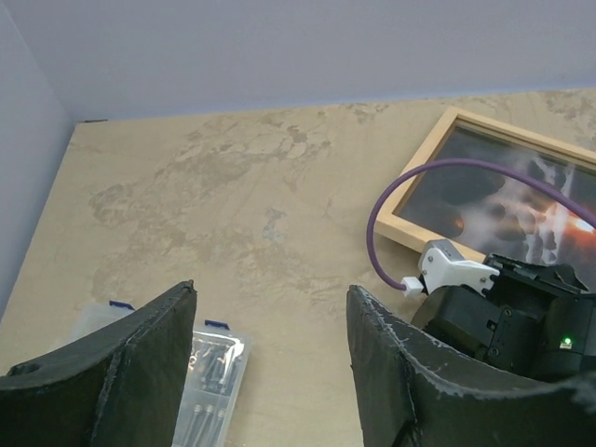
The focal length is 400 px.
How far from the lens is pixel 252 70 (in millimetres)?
685

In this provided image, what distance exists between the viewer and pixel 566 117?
0.696 meters

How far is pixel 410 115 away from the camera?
70.9 cm

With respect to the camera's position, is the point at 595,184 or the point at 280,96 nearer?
the point at 595,184

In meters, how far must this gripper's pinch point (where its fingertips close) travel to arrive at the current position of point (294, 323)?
0.346

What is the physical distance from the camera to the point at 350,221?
0.571m

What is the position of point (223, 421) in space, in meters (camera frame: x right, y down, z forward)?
(-0.077, 0.201, 0.402)

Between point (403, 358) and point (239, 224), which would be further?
point (239, 224)

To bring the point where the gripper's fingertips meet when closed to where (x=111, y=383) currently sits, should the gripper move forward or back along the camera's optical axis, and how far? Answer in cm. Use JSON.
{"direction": "back", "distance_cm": 7.3}

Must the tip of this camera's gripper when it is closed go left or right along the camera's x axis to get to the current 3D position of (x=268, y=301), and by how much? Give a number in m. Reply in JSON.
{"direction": "left", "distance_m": 0.027}

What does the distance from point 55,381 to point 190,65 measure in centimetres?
68.6

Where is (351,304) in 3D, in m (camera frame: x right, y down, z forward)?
(0.018, 0.027, 0.132)

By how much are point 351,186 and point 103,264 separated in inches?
14.52

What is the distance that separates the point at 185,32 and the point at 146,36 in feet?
0.204

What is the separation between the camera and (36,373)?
0.218ft

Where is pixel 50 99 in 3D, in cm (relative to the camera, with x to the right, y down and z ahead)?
(-41.5, -20.8, 66.2)

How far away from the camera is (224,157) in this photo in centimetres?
65.4

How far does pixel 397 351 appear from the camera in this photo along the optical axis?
0.084 m

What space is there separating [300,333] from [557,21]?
0.659 m

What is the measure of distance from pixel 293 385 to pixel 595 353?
0.286 metres

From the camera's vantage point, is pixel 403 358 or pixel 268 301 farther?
pixel 268 301

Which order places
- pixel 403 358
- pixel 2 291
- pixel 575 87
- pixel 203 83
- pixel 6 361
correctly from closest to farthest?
pixel 403 358 < pixel 6 361 < pixel 2 291 < pixel 203 83 < pixel 575 87

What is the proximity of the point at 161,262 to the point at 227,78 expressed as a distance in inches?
13.68

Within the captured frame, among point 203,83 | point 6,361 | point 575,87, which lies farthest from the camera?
point 575,87

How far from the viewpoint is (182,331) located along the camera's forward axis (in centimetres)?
12.4

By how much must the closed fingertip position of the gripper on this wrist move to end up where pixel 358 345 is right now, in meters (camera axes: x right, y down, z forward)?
(0.028, 0.010, -0.030)

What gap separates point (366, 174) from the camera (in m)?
0.625
